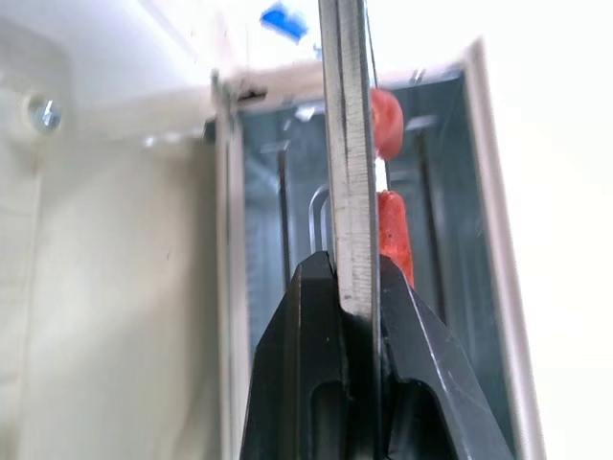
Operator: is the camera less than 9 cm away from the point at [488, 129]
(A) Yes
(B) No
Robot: B
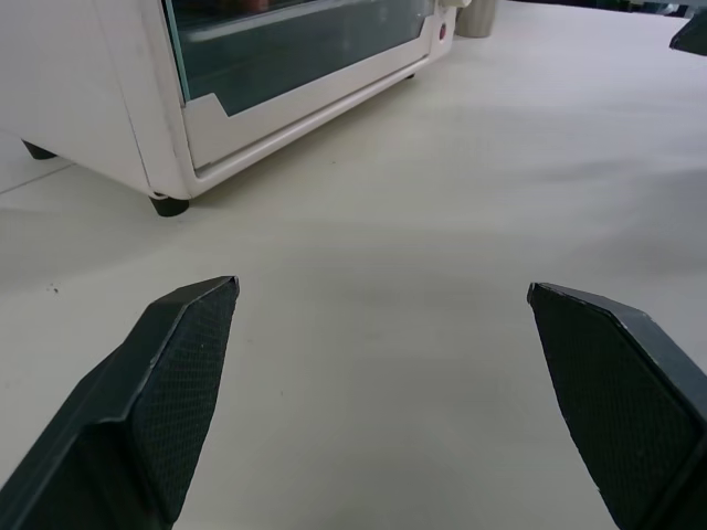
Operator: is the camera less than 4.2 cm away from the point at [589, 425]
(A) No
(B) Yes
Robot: A
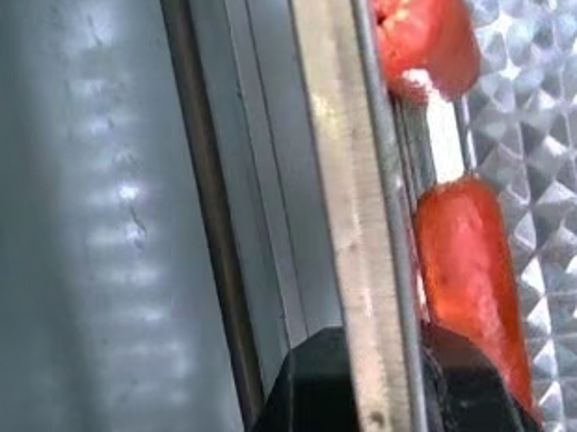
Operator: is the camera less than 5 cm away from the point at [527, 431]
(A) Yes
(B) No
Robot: B
